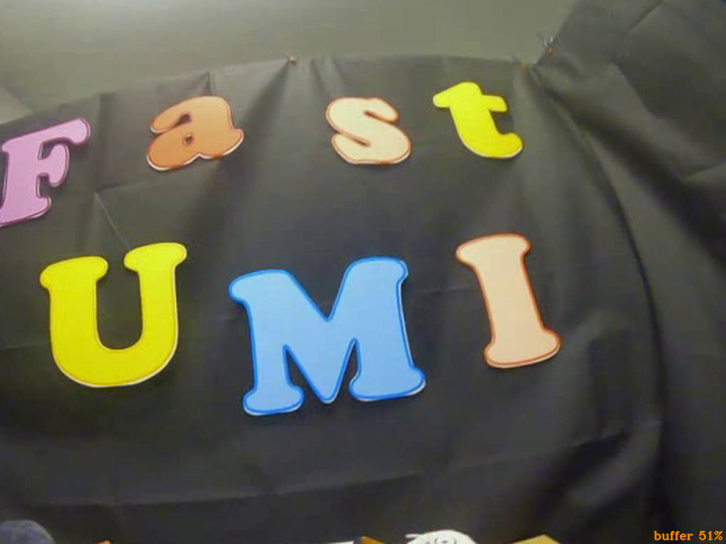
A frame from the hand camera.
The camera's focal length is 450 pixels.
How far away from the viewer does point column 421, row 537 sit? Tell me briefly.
Depth: 50.4 centimeters.
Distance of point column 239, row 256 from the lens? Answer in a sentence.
Its depth is about 92.5 centimeters.
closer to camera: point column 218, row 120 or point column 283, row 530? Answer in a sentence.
Point column 283, row 530 is closer to the camera.
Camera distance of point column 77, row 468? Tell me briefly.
Estimated at 70.8 centimeters.
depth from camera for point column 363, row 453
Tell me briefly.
Around 81.0 centimeters.
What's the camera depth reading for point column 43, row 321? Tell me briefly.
Roughly 80.3 centimeters from the viewpoint.
